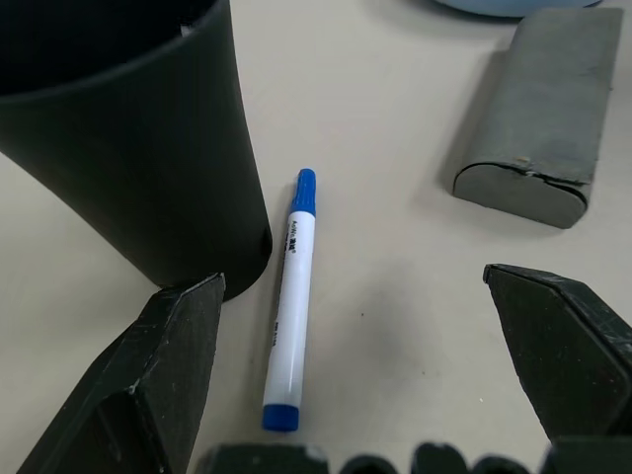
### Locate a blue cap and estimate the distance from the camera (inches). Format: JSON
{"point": [304, 194], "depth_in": 7.0}

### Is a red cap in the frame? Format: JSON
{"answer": false}

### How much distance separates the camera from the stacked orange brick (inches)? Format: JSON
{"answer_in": null}

